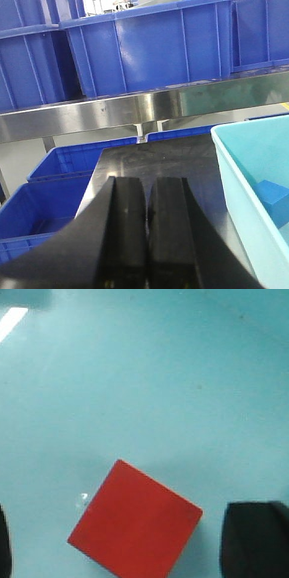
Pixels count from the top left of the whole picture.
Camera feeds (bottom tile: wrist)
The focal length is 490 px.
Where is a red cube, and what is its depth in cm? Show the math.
Location: (135, 526)
Opposite edges: (90, 500), (179, 556)
Apparent size = sqrt((179 - 90)^2 + (556 - 500)^2) = 105 px
True size: about 3.5 cm
Depth = focal length * true size / apparent size = 490 * 3.5 / 105 = 16.3 cm
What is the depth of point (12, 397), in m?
0.230
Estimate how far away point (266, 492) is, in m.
0.210
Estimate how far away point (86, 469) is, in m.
0.219
